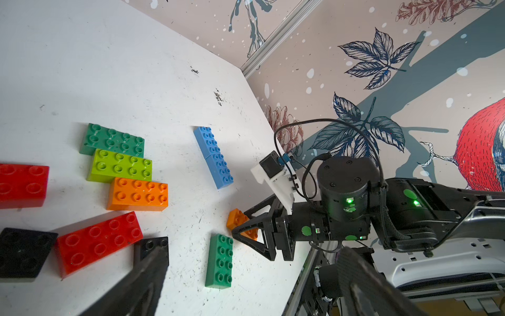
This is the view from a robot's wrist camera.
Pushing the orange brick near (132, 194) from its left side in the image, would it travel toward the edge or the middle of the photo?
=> the middle
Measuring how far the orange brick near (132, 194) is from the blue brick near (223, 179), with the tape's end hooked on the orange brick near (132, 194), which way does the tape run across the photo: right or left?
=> right
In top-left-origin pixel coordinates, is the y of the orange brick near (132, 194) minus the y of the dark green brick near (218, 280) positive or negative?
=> negative
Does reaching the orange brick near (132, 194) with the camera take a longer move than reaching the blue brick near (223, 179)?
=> no
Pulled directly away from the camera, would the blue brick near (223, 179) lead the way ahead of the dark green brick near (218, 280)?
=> yes
